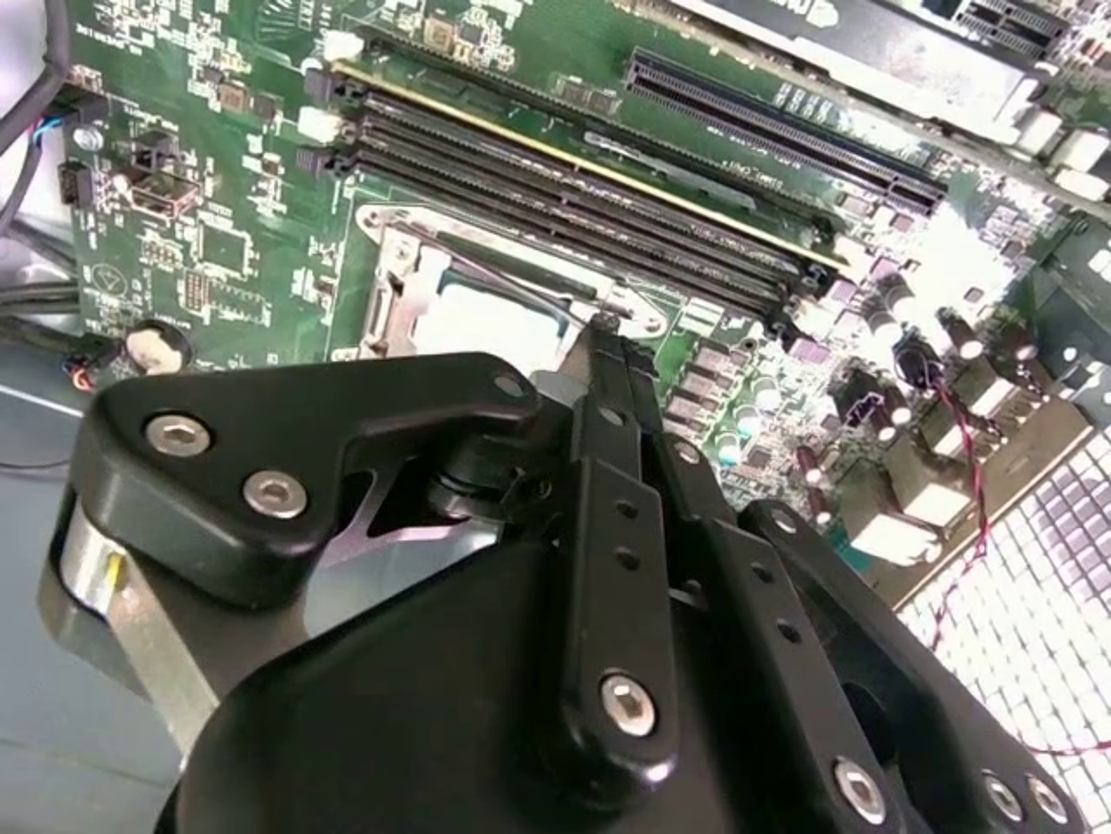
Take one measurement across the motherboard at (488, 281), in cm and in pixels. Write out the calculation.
True size ~ 30.8 cm
Edge pixels: (80, 281), (1028, 281)
Apparent size = 1028 - 80 = 948 px
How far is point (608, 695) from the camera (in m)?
0.062
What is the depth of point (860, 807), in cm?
6.2
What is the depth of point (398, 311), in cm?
22.3
